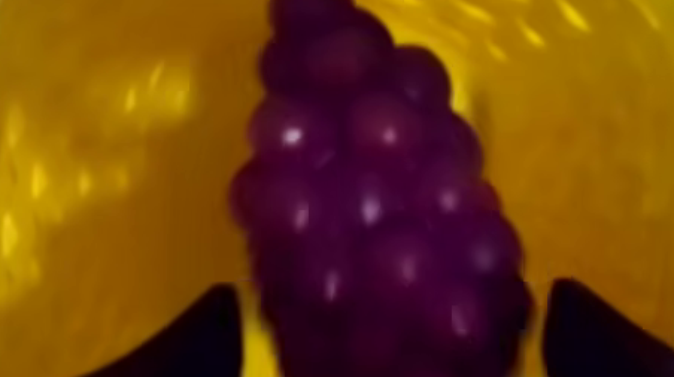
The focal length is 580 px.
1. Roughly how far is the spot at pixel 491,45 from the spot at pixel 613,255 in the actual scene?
9.3 cm
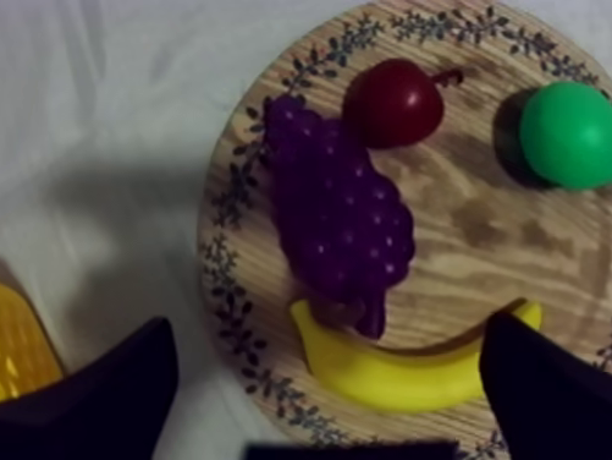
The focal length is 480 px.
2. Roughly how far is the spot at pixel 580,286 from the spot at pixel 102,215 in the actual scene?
32.8 cm
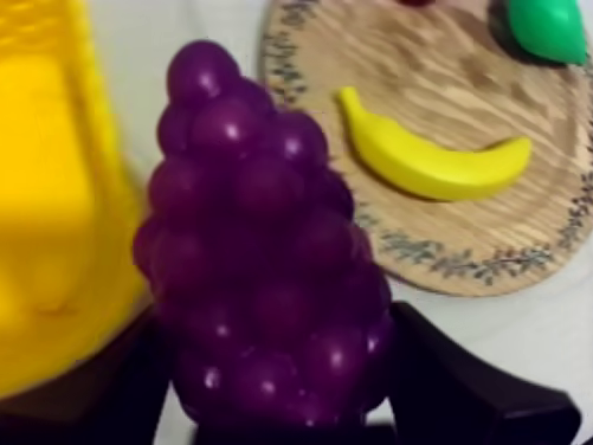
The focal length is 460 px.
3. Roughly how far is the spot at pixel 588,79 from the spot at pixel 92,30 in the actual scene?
43.2 cm
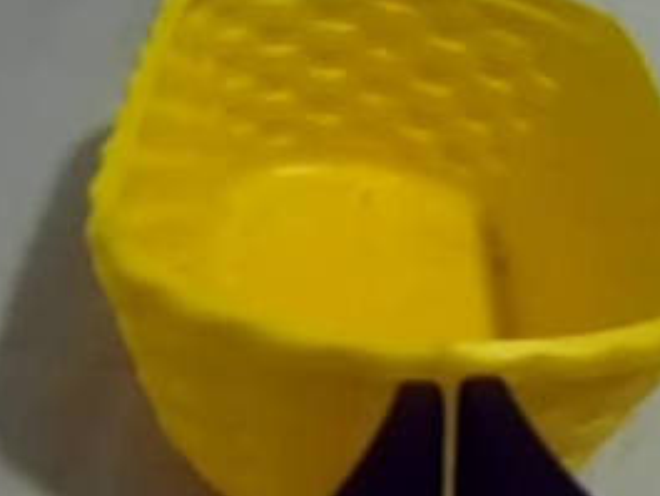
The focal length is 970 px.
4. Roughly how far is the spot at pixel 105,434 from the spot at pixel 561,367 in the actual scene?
17.3 cm
